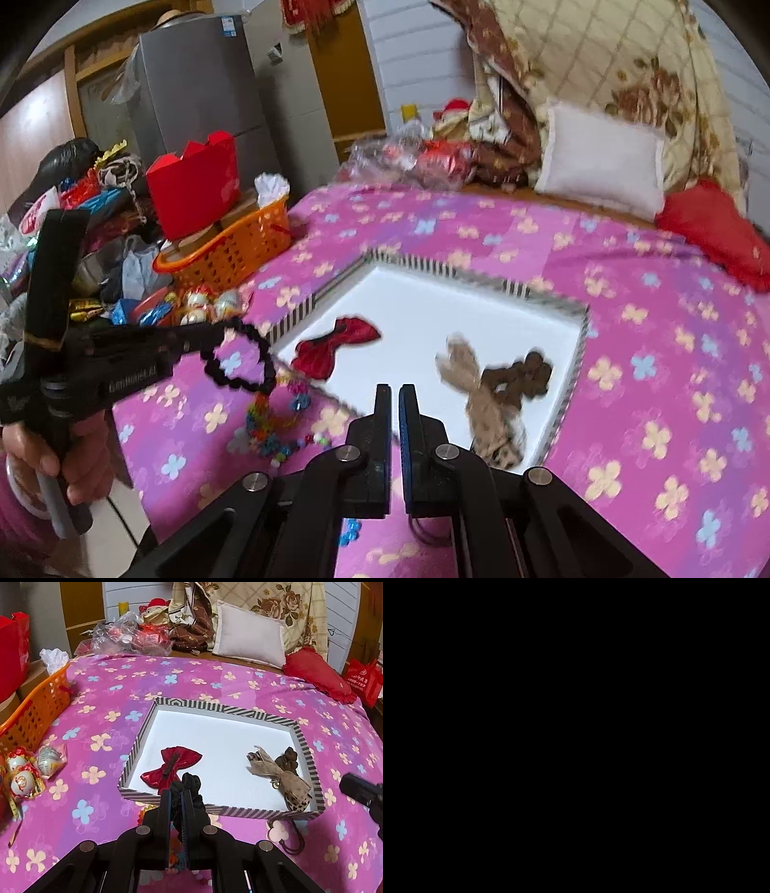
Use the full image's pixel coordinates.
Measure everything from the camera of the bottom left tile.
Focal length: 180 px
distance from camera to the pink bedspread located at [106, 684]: 491 millimetres.
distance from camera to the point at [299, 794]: 244 millimetres.
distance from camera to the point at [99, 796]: 248 millimetres.
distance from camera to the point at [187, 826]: 80 millimetres.
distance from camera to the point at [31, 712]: 270 millimetres.
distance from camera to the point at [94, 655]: 667 millimetres.
